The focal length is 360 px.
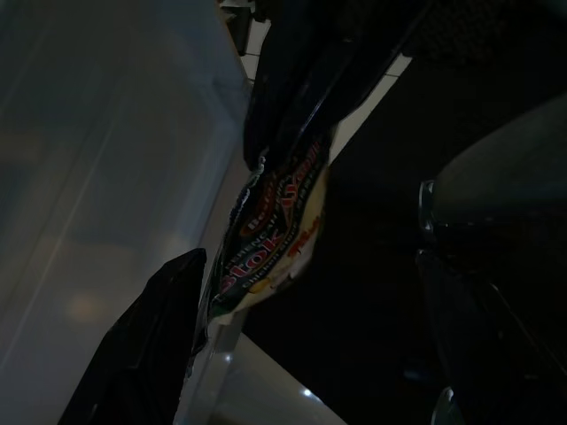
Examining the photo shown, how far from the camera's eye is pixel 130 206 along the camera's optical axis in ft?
1.115

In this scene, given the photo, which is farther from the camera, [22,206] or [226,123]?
[226,123]

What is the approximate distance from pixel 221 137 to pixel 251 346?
459mm

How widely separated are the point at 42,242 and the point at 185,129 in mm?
187

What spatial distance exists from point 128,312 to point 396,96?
80.4 centimetres

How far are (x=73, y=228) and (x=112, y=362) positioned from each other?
26.0 centimetres

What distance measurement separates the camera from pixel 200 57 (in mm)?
348

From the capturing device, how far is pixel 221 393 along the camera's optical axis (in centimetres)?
71.3

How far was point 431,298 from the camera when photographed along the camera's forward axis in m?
0.099

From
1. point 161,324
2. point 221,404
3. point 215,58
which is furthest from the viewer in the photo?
point 221,404

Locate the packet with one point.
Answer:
(270, 235)

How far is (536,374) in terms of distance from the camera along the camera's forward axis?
0.061 metres

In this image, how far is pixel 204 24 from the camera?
304mm

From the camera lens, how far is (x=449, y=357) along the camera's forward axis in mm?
88

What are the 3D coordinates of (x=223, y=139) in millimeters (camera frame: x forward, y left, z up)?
(455, 78, 93)

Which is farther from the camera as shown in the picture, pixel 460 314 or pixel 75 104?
pixel 75 104

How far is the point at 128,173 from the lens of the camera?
0.326 m

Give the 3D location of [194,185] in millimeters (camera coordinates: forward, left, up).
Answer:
(430, 109, 32)
